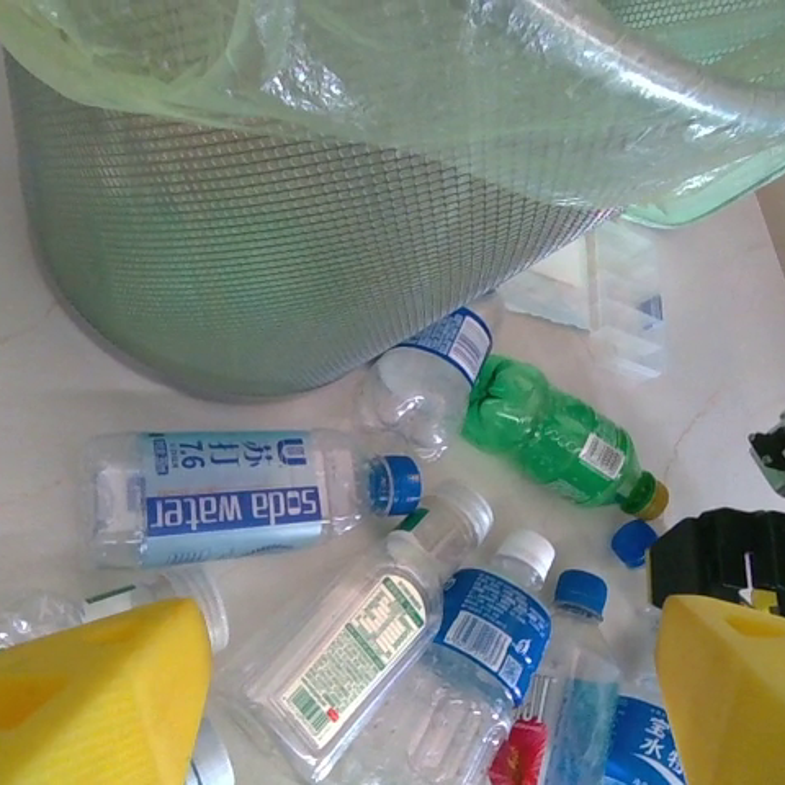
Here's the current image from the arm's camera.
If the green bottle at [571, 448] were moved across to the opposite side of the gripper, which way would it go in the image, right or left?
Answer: Left
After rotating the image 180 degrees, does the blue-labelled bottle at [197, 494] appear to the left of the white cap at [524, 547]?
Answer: No
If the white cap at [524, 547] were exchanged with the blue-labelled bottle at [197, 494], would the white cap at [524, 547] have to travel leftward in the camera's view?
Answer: Yes
